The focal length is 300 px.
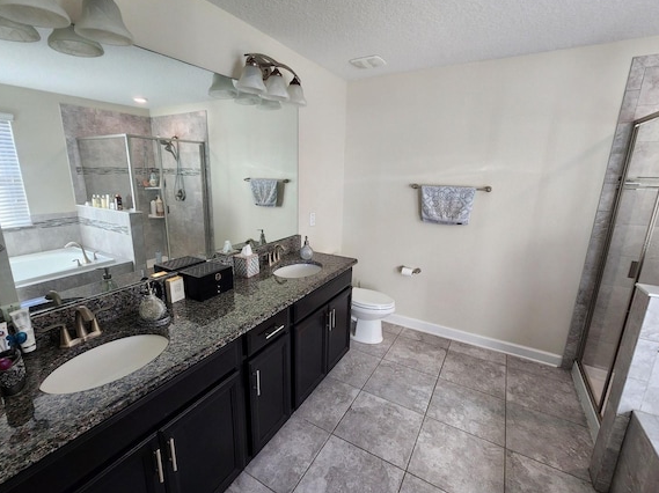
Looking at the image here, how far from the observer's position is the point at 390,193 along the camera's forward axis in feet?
9.47

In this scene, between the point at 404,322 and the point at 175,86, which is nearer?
the point at 175,86

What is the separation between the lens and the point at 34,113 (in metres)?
1.07

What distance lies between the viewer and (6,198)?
1012mm

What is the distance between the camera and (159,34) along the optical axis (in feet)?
4.55

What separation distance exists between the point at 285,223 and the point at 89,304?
147cm

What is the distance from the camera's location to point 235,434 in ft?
4.61

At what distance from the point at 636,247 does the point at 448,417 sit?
63.9 inches

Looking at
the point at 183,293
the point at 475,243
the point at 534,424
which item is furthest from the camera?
the point at 475,243

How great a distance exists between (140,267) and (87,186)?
45 cm

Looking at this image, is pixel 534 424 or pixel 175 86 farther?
pixel 534 424

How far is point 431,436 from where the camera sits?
6.06ft

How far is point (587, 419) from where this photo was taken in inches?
79.4

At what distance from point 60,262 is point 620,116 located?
3265 mm

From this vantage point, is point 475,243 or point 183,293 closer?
point 183,293

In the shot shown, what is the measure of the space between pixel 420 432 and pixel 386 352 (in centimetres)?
83

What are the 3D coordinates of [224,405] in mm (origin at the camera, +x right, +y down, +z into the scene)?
(-462, 691, 1306)

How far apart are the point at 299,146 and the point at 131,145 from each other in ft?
4.08

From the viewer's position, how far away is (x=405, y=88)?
8.65 ft

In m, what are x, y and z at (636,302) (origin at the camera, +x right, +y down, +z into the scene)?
(1.37, 0.25, 1.43)

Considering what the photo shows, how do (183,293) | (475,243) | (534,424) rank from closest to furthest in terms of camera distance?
(183,293) → (534,424) → (475,243)

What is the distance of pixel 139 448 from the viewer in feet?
3.17

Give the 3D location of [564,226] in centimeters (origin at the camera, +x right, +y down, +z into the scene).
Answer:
(174, -15, 234)
